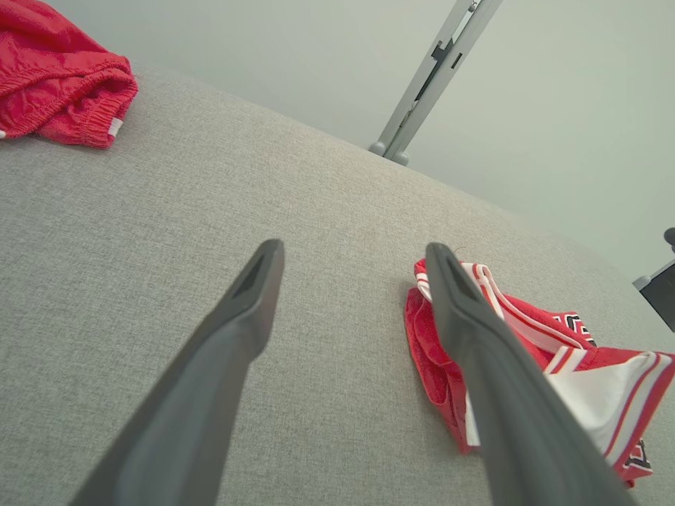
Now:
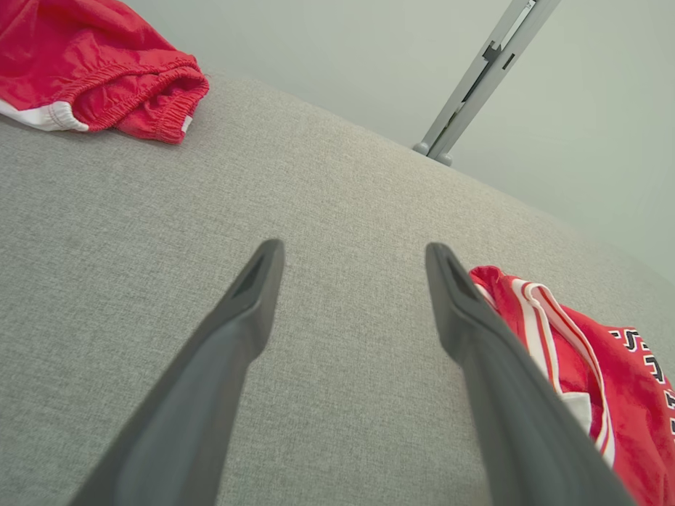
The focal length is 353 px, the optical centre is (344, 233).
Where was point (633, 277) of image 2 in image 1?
[579, 263]
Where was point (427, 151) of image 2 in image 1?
[384, 151]
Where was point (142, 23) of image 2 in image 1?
[67, 24]
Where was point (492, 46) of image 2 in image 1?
[440, 45]
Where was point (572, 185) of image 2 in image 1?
[523, 179]
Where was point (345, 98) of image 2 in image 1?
[299, 99]
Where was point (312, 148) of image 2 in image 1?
[255, 149]
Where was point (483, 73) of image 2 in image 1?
[433, 72]
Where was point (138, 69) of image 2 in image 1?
[61, 72]
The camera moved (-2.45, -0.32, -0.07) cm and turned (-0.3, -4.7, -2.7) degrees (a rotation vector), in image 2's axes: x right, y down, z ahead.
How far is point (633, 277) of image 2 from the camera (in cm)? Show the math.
Same point in image 1: (579, 263)
Lens distortion: too large to triangulate
Depth ≈ 53.9 cm
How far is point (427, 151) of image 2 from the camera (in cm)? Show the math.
Same point in image 1: (384, 151)
Lens distortion: small
Corrected for the turn = (384, 151) rotated by (0.3, 4.7, 2.7) degrees = (418, 151)
Disparity in x = 418 - 427 = -9 px, too small to triangulate
Depth ≈ 89.7 cm
